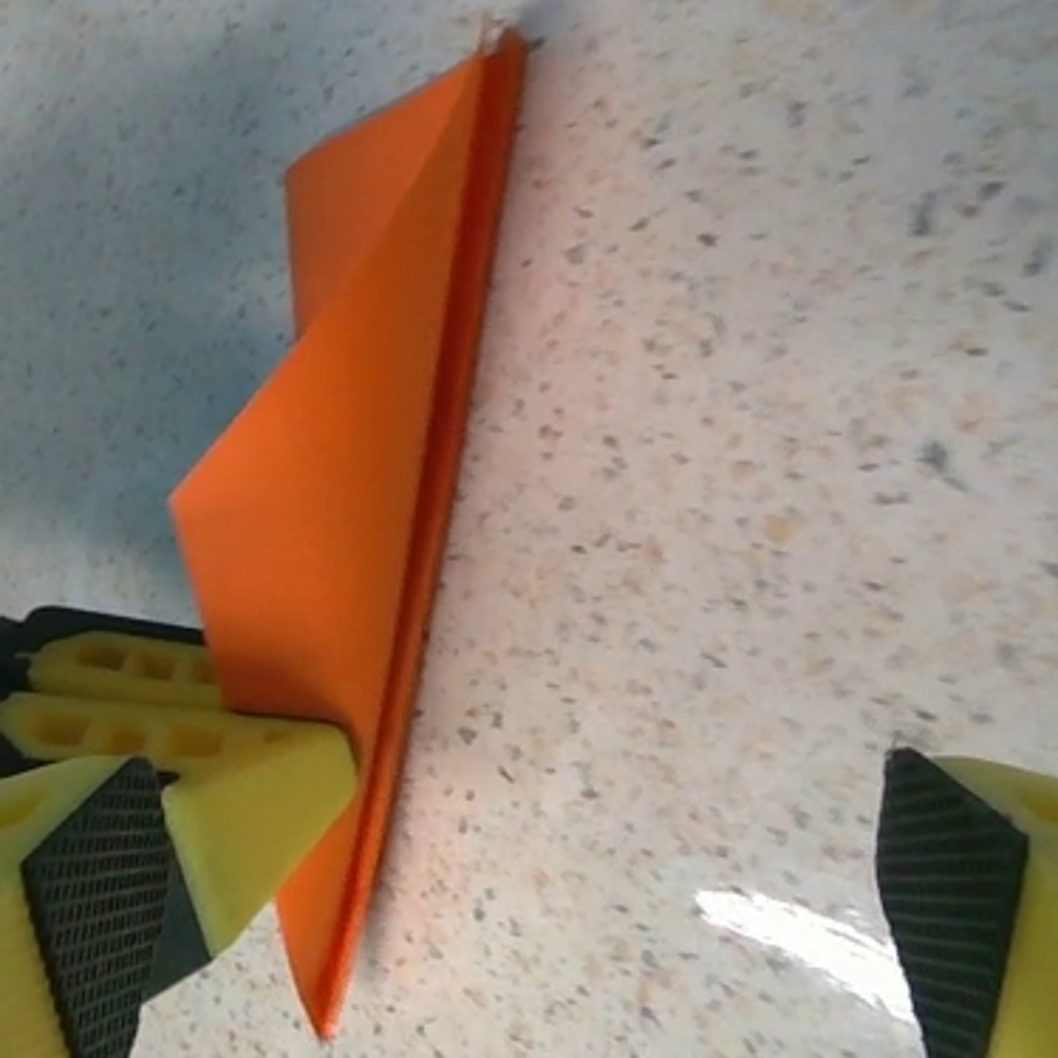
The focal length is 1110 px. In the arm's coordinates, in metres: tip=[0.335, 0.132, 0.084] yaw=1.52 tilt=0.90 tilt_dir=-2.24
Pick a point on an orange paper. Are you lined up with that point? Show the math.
Orange paper: pixel (312, 516)
Going straight down, the gripper lands at: (939, 665)
Gap right in the image ≈ -0.095 m
Gap up in the image ≈ 0.017 m
Image right, in the arm's axes = (cos(yaw), sin(yaw)) = (cos(1.52), sin(1.52)) = (0.051, 0.999)
Image up, in the arm's axes = (-sin(yaw), cos(yaw)) = (-0.999, 0.051)
Move = gap right × image right + gap up × image up = -0.095 × (0.051, 0.999) + 0.017 × (-0.999, 0.051) = (-0.022, -0.094) m
Target = tip + move = (0.335, 0.132) + (-0.022, -0.094) = (0.313, 0.038) m
Length of the move = √((-0.022)² + (-0.094)²) = 0.097 m
Lined up (within 0.02 m)? 0.097 ≥ 0.02, so no
